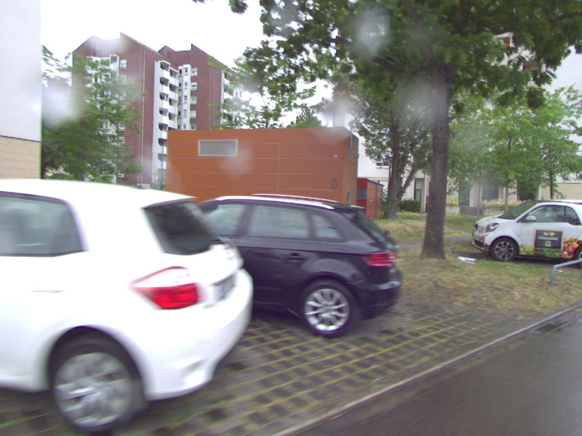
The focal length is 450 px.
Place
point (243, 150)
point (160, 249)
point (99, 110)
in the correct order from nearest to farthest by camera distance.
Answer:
point (160, 249) → point (243, 150) → point (99, 110)

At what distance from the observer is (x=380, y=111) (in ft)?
56.9

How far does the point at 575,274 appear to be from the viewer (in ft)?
30.4

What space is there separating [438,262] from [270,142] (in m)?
10.0

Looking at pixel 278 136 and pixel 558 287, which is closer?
pixel 558 287

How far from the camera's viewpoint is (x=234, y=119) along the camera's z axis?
77.7 feet

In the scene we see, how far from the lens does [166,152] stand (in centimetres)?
1831

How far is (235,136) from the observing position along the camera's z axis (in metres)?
17.5

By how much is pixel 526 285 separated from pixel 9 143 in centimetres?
1866

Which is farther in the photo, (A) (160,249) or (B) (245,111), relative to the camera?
(B) (245,111)

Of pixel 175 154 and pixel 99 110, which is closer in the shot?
pixel 175 154

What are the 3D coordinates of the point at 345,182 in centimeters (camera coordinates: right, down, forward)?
(200, -128, 1648)

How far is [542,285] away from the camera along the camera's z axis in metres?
7.72

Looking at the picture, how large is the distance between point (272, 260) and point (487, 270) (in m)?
4.99

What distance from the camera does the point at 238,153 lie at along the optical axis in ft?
57.1

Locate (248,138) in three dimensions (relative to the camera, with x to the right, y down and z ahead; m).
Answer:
(-1.66, -3.01, 17.32)

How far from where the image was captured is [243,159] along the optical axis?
17.4 meters

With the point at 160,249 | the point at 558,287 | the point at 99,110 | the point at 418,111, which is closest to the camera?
the point at 160,249

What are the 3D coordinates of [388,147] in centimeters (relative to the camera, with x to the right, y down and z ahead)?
(383, -268, 1768)

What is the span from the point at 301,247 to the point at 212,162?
534 inches

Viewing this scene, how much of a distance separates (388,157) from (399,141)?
0.74 meters

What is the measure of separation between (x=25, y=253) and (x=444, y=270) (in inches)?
264

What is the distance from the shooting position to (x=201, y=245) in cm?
332
